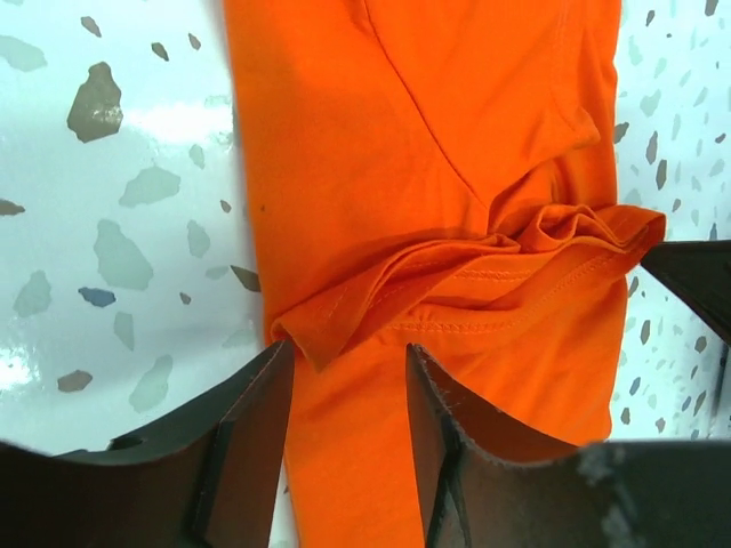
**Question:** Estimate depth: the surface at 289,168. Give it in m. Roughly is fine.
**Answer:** 0.17 m

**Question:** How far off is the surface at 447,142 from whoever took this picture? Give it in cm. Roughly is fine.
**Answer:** 19 cm

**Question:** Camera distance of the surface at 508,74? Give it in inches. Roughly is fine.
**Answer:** 8 in

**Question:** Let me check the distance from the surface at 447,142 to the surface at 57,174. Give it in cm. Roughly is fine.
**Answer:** 14 cm

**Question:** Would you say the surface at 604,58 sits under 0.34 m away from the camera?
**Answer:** yes

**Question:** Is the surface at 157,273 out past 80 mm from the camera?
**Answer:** yes

